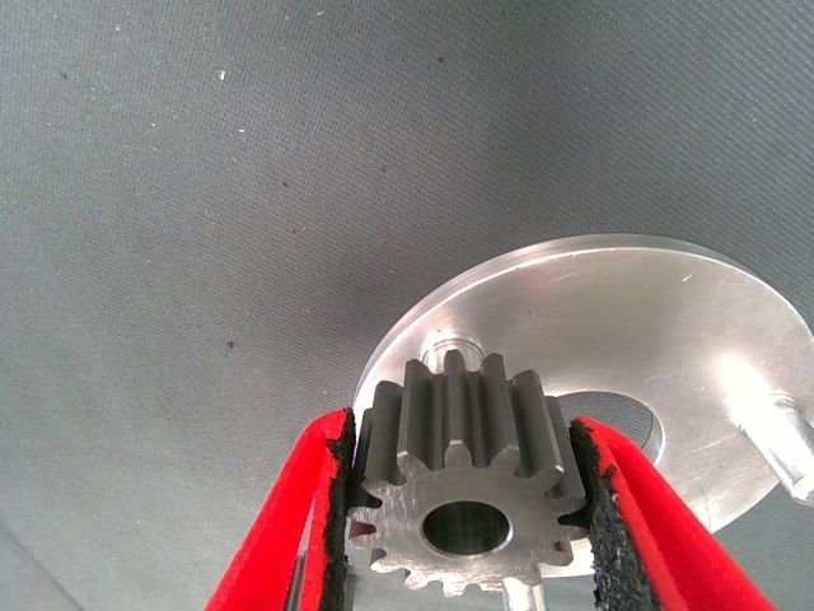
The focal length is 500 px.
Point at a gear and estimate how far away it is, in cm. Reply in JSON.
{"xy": [467, 476], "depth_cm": 7.5}
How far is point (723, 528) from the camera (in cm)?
17.7
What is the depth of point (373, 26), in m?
0.09
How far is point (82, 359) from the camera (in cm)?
13.6
